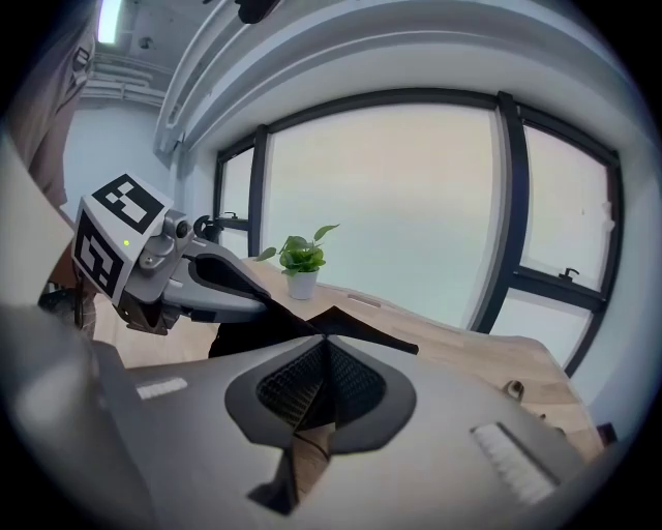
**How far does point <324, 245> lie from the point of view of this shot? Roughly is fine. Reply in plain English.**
It's 1001 mm away.

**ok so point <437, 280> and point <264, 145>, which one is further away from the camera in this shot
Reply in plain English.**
Point <264, 145> is further away.

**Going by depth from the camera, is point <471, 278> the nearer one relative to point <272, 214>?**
yes

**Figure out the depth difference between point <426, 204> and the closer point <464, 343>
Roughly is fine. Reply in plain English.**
It's 357 mm farther away.

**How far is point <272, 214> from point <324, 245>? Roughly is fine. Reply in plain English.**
About 555 mm.

